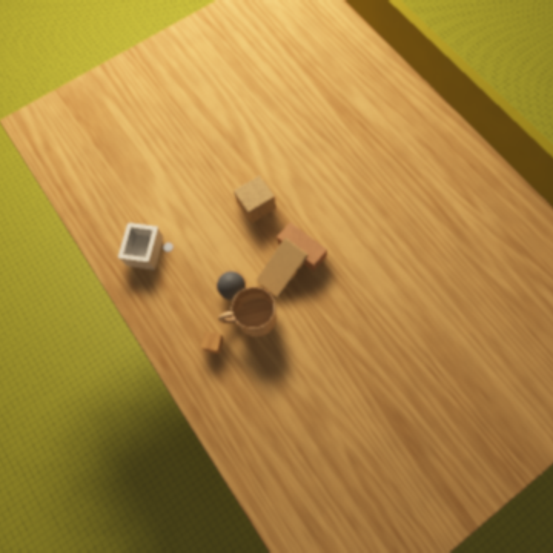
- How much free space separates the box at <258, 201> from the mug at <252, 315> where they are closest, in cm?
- 16.0 cm.
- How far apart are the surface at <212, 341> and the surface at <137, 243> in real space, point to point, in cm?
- 26.9 cm.
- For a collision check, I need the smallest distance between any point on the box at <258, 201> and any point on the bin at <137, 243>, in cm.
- 16.4 cm.
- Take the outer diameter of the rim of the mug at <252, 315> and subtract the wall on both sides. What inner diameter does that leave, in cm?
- 7.7 cm.
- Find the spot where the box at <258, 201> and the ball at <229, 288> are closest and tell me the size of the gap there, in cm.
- 11.9 cm.
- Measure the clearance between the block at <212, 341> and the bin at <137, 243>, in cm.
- 17.7 cm.
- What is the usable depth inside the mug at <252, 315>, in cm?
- 6.3 cm.
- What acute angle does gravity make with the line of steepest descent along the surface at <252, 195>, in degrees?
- 90 degrees.
